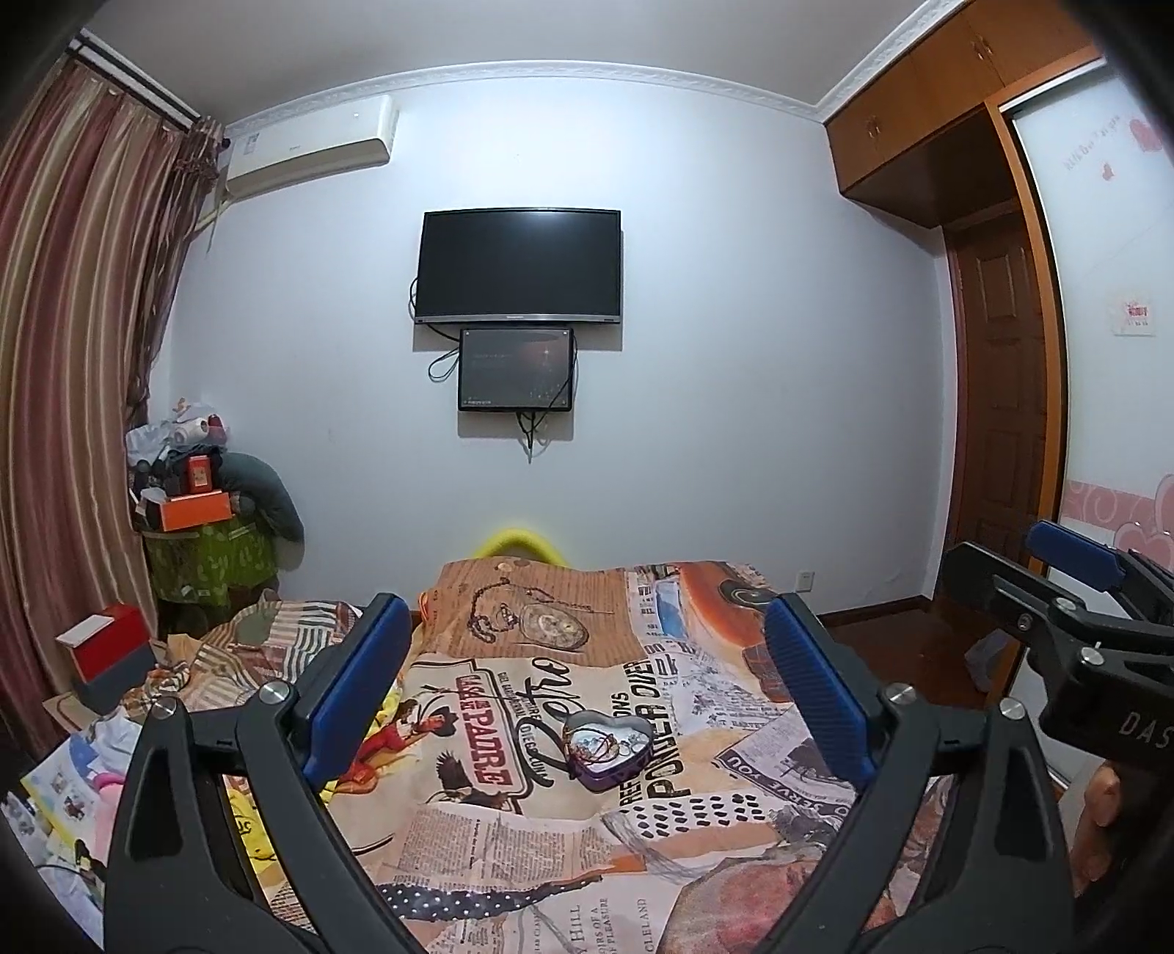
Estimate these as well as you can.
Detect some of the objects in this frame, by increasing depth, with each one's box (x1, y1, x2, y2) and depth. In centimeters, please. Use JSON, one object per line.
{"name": "heart-shaped tin box", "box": [562, 710, 655, 792], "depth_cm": 41.8}
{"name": "white air conditioner", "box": [226, 95, 398, 200], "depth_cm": 122.4}
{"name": "black wall-mounted television", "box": [415, 208, 622, 324], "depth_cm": 144.2}
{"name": "small black monitor", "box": [458, 326, 575, 412], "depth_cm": 149.7}
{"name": "yellow chair", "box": [473, 528, 566, 567], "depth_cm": 161.7}

